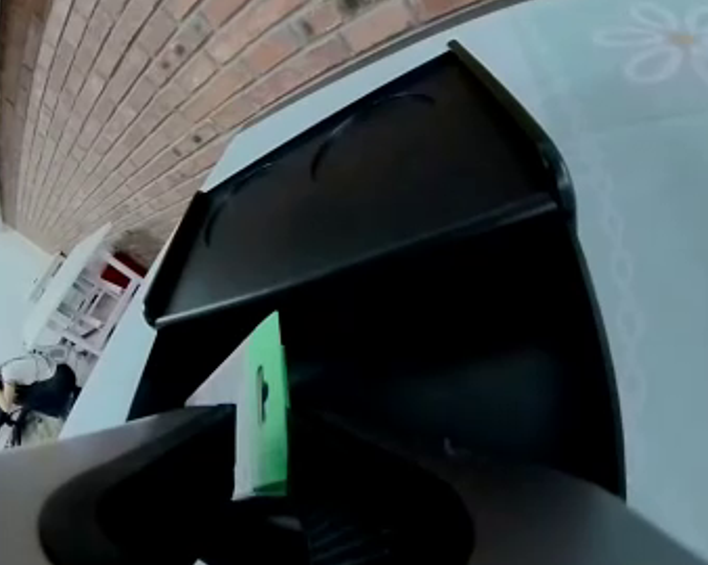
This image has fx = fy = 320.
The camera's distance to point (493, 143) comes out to 12.3 centimetres.
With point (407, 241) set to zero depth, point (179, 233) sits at 10.0 centimetres.
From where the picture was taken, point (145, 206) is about 101.4 centimetres away.
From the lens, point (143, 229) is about 119.9 centimetres away.
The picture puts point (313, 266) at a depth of 14.2 centimetres.
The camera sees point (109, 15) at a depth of 37.6 centimetres.
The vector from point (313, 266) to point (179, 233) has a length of 14.8 centimetres.
